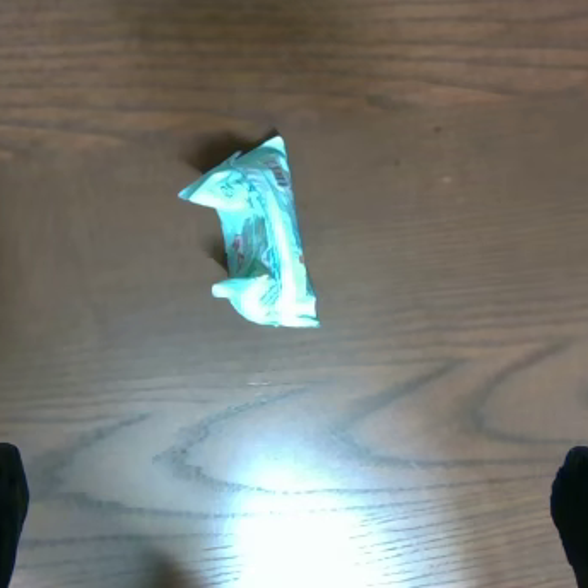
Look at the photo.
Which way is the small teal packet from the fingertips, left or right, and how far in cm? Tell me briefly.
Something like 2.7 cm to the left.
